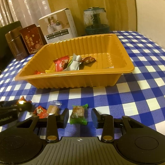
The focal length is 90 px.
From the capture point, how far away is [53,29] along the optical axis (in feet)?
1.207

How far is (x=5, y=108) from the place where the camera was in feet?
0.386

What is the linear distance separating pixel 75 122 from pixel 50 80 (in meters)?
0.107

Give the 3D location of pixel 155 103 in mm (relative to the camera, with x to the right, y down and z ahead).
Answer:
(153, 41, 151)

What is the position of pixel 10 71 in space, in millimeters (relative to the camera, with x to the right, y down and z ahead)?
(-389, -66, 401)

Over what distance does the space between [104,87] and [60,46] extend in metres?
0.235

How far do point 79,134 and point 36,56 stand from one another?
10.56 inches

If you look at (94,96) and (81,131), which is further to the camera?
(94,96)

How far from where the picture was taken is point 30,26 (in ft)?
1.194

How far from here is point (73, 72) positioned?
0.167 meters

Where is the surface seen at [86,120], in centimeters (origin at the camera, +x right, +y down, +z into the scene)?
(0.7, 6.6, 15.7)

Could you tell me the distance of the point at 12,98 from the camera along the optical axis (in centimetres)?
24.4

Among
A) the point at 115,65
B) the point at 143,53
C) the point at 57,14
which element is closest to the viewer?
the point at 115,65

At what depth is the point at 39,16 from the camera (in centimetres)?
104.9

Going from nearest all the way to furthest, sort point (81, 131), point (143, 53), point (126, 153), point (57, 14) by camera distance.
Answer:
point (126, 153) → point (81, 131) → point (143, 53) → point (57, 14)

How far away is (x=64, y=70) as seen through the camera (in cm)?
23.9

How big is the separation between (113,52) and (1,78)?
0.539 metres

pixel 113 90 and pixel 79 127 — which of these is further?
pixel 113 90

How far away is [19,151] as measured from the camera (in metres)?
0.034

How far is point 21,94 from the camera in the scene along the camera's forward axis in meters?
0.251

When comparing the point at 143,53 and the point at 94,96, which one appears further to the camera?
the point at 143,53

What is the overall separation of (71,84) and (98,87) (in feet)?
0.198

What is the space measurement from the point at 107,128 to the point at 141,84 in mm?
178
